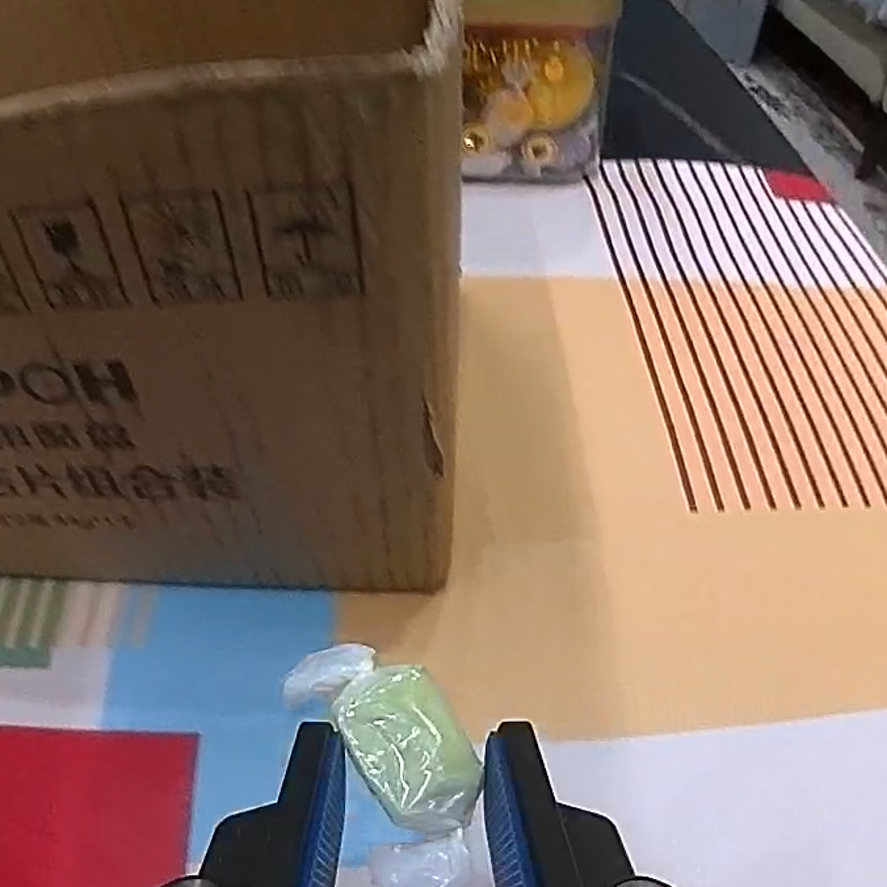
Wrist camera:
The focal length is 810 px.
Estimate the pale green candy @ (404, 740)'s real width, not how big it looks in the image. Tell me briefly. 1.6 cm wide.
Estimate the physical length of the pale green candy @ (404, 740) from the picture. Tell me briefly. Roughly 2.8 cm.
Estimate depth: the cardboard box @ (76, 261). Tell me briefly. Depth: 13.4 cm.
